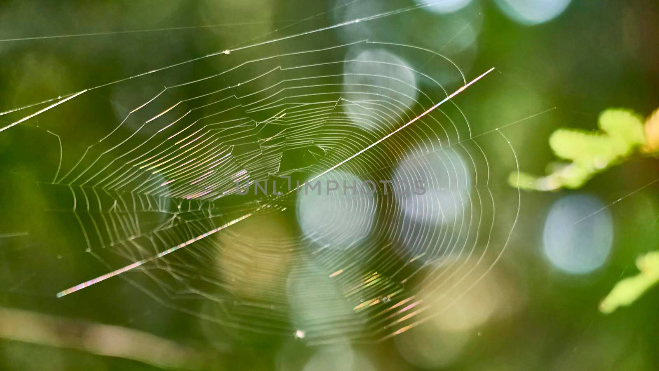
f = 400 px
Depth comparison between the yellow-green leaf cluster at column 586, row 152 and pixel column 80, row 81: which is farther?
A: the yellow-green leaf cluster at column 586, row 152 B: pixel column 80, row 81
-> B
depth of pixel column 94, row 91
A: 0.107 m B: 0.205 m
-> B
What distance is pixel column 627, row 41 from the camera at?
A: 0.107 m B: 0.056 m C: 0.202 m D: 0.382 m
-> C
